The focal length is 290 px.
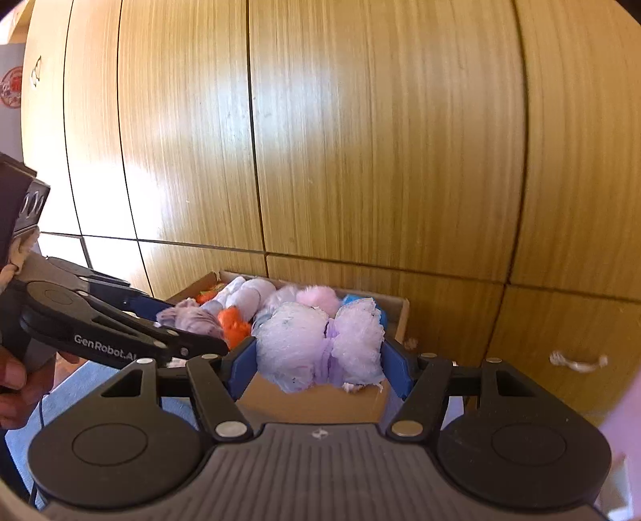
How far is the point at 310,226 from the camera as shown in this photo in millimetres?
373

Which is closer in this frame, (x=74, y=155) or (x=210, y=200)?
(x=210, y=200)

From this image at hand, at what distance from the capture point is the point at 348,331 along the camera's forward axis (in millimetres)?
124

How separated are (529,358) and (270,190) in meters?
0.417

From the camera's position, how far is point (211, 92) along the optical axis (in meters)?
0.347

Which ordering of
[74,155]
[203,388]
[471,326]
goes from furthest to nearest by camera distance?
[74,155], [471,326], [203,388]

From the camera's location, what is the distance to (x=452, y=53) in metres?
0.218

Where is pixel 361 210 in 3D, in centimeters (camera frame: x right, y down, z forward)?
(5.4, -6.8, 33.6)

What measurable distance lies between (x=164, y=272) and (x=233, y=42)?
0.443 metres

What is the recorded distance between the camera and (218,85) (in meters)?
0.339

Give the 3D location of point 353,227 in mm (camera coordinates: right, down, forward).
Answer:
(46, -50, 349)

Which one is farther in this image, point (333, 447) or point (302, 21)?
point (302, 21)

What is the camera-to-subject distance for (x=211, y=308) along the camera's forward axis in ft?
1.181

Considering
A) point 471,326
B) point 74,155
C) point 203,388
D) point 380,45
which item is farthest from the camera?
point 74,155

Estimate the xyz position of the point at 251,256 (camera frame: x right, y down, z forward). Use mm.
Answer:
(-92, -20, 435)

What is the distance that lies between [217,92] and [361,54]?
204 mm

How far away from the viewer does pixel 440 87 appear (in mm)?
241

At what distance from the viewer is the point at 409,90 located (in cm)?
25.6

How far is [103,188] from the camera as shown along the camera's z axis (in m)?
0.541

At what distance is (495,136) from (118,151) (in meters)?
0.632

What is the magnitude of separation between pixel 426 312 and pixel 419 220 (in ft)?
0.389

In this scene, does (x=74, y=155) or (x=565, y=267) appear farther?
(x=74, y=155)

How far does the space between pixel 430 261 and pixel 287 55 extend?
0.976ft
